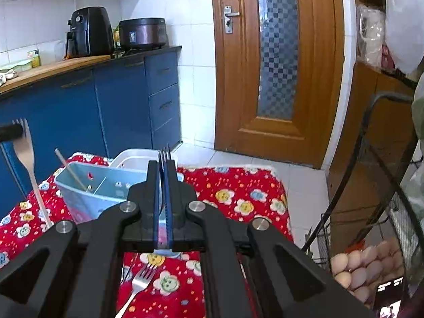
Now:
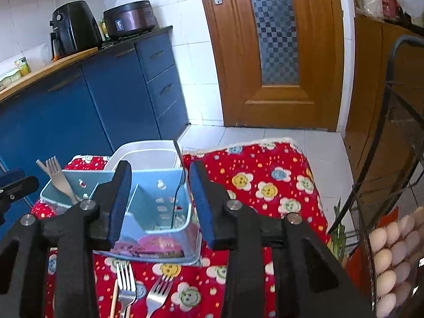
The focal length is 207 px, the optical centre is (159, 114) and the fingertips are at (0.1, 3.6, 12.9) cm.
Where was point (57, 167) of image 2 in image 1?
[61, 158]
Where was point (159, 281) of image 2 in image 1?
[144, 267]
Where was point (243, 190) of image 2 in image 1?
[224, 204]
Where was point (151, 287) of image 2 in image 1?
[137, 272]
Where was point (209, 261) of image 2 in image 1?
[188, 256]
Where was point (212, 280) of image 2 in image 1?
[190, 271]
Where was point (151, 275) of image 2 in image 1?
[138, 262]
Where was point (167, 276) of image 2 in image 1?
[151, 265]
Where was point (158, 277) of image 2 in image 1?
[144, 264]
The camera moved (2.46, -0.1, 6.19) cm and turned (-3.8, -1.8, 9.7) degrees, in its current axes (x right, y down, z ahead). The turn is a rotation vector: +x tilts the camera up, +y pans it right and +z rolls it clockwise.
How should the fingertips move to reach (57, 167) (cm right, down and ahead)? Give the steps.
In image 1: (61, 158)
Lens distortion: too large to triangulate
Estimated depth ≈ 26.5 cm
Right of the camera ≈ -14.6 cm
Down from the camera ≈ 7.6 cm
Offset = (right, down, depth) - fingertips = (-14.6, 7.6, 26.5) - (0.1, 3.6, 12.9) = (-14.7, 4.0, 13.6) cm
Is that point where the fingertips would close? no
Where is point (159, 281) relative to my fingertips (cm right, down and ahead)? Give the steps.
In image 1: (144, 267)
Lens distortion: too large to triangulate
Estimated depth ≈ 20.8 cm
Right of the camera ≈ 0.0 cm
Down from the camera ≈ 22.1 cm
Offset = (right, down, depth) - fingertips = (0.0, 22.1, 20.8) - (0.1, 3.6, 12.9) = (-0.1, 18.5, 7.9) cm
Is that point where the fingertips would close? no
